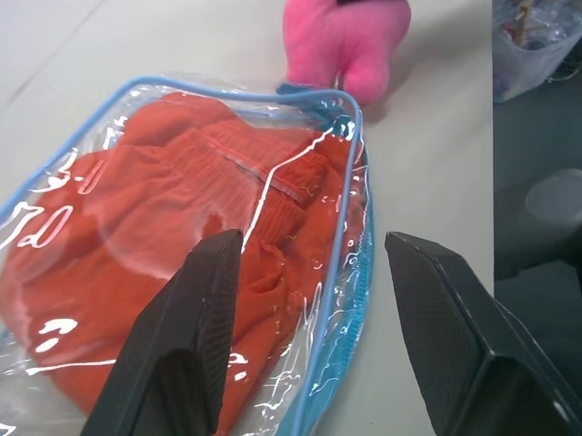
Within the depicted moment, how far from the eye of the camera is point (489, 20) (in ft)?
1.051

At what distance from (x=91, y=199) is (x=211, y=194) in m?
0.077

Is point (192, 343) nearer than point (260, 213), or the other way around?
point (192, 343)

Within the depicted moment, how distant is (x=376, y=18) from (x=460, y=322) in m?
0.242

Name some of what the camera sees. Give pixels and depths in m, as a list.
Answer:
- cloth [172, 201]: 0.220 m

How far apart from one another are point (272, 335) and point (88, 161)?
0.174 metres

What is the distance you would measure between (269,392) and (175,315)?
0.428 feet

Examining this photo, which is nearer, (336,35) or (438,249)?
(438,249)

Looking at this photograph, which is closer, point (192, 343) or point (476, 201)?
point (192, 343)

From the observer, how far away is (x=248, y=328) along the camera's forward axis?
176 millimetres

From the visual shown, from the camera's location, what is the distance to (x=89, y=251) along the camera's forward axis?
0.208 m

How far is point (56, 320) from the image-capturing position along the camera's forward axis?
0.623ft

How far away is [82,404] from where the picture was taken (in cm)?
17.4

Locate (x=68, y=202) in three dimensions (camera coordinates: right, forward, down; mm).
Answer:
(-142, 226, -11)

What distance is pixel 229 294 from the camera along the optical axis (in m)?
0.084

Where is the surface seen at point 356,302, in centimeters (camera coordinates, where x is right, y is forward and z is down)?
(3.4, 18.7, 4.3)

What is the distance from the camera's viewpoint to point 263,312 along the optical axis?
0.180 metres

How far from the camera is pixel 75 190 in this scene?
23.1 cm
